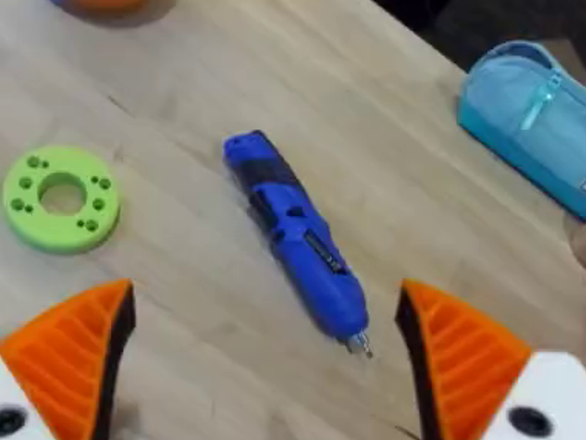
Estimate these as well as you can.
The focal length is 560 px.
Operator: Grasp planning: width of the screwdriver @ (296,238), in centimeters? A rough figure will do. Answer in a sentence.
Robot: Edge to edge, the screwdriver @ (296,238) spans 5 centimeters.
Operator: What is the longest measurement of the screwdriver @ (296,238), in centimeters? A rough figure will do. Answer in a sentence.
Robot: The span of the screwdriver @ (296,238) along its longest direction is 23 centimeters.
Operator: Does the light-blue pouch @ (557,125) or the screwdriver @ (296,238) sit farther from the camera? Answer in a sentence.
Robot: In this photo, of the light-blue pouch @ (557,125) and the screwdriver @ (296,238), the more distant one is the light-blue pouch.
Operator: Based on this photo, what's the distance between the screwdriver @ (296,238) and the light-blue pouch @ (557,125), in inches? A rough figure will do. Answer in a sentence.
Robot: The distance separating the screwdriver @ (296,238) and the light-blue pouch @ (557,125) is roughly 13 inches.
